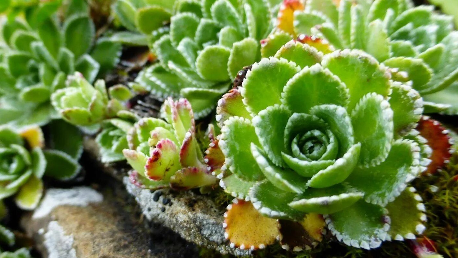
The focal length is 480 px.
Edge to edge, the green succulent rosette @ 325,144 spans 0.04 m.
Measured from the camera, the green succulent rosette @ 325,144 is 0.09 m away.
